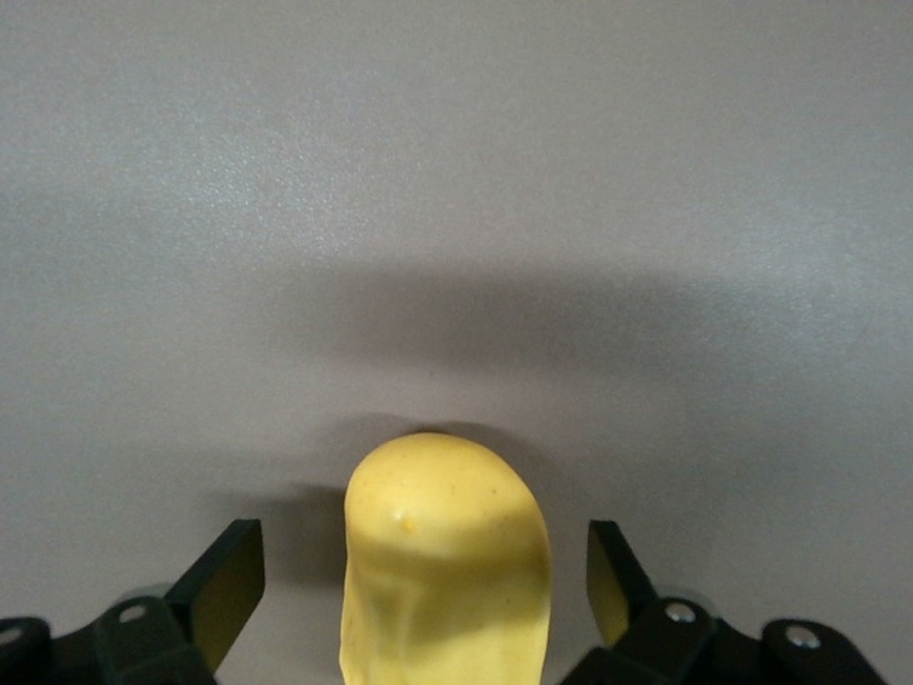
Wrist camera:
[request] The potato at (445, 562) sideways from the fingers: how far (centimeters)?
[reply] right 0.7
